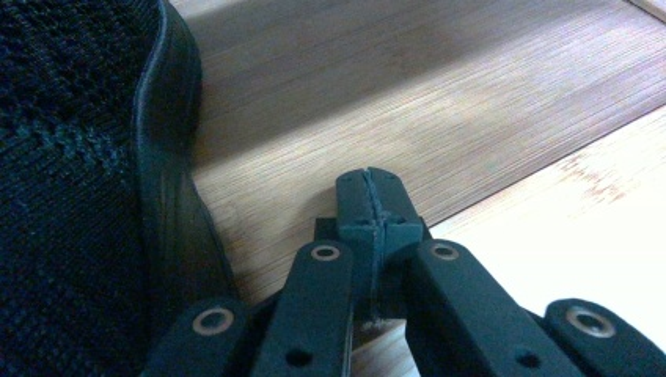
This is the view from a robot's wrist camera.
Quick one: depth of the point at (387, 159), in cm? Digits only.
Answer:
12.6
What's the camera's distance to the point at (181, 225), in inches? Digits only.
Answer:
3.4
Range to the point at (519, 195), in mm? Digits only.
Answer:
116
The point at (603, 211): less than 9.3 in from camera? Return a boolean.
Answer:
true
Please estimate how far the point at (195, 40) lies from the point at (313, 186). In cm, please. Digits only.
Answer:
10.5
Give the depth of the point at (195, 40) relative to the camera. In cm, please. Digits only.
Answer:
16.8
